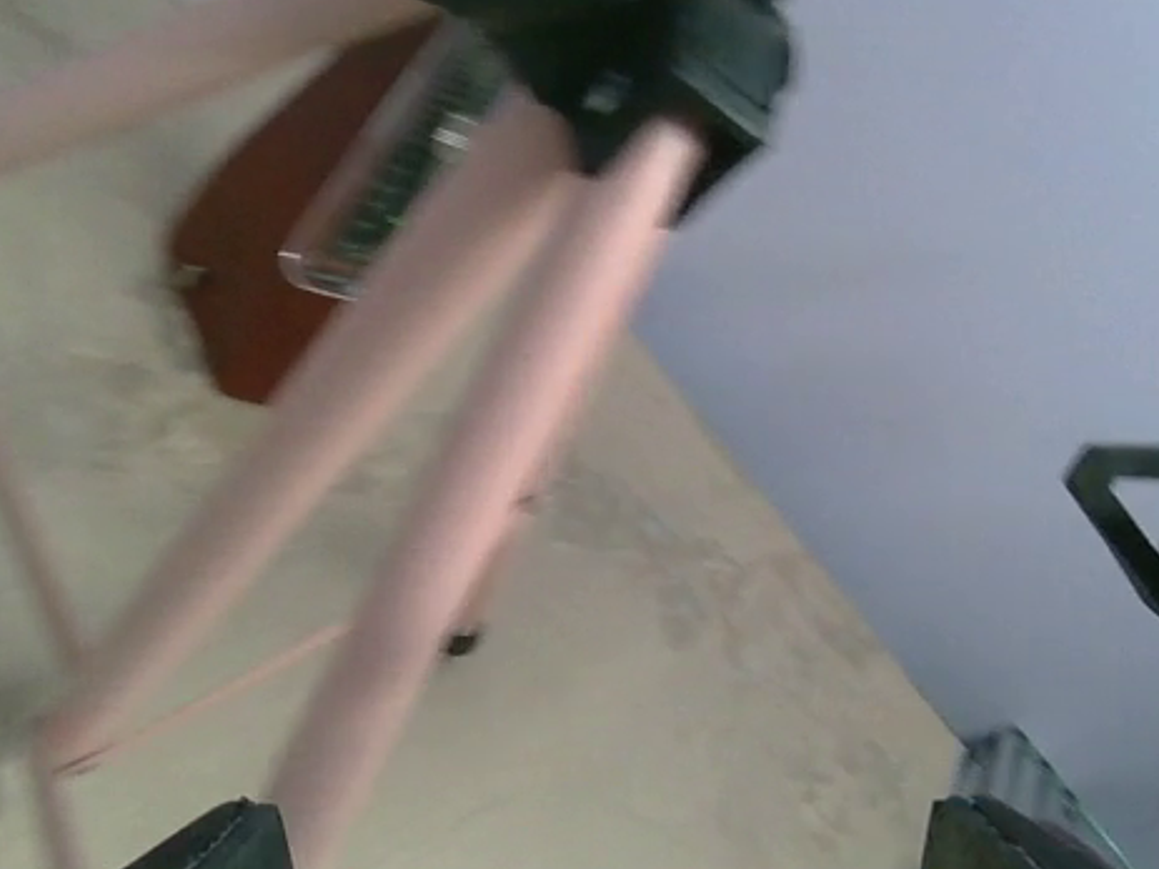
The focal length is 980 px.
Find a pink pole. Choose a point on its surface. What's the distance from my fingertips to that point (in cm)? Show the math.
Where the fingertips would meet: at (605, 855), depth ≈ 9.5 cm
Pink pole: at (592, 274), depth ≈ 12.7 cm
Forward = object depth - fingertip depth = 12.7 - 9.5 = 3.2 cm
Right of the fingertips ≈ -0.1 cm
Down from the fingertips ≈ -6.4 cm
Total distance = √(forward² + right² + down²) = √(3.2² + (-0.1)² + (-6.4)²) = 7.2 cm
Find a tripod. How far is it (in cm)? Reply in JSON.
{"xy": [569, 191], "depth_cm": 13.0}
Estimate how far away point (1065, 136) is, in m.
0.64
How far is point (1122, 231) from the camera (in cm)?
64.2
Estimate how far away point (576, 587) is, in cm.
51.8
